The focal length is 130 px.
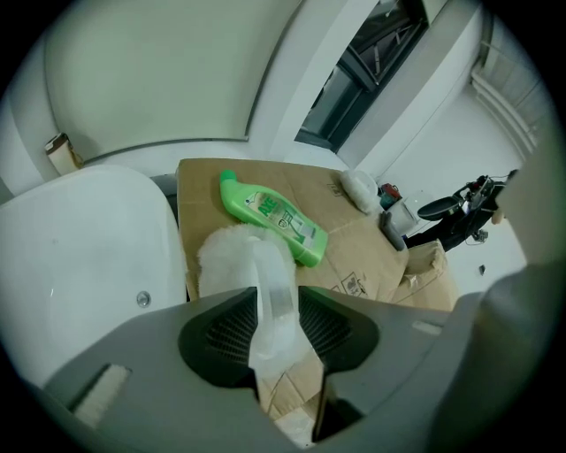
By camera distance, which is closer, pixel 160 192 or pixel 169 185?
pixel 160 192

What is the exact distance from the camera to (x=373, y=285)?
0.897 feet

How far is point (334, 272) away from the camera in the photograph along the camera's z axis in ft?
0.820

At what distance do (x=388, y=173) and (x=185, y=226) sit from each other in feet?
8.169

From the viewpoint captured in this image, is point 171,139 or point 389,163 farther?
point 389,163

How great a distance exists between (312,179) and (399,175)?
2.227 meters

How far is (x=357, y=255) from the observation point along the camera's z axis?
30.2cm

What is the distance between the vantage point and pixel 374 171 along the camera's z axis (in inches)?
51.22

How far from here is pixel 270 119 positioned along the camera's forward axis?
0.411 m

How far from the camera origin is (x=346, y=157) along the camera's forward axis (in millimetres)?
1019

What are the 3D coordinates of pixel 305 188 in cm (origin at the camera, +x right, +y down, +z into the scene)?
(6.9, -9.6, 35.3)

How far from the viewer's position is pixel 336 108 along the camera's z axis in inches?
35.03

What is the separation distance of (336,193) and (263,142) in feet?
1.111

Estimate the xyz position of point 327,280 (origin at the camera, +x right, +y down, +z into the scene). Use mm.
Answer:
(91, 108, 236)

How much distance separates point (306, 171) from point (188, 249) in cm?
38.2

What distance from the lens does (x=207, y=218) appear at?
0.657 feet

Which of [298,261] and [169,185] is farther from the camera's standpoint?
[169,185]

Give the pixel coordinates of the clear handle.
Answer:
(270, 306)
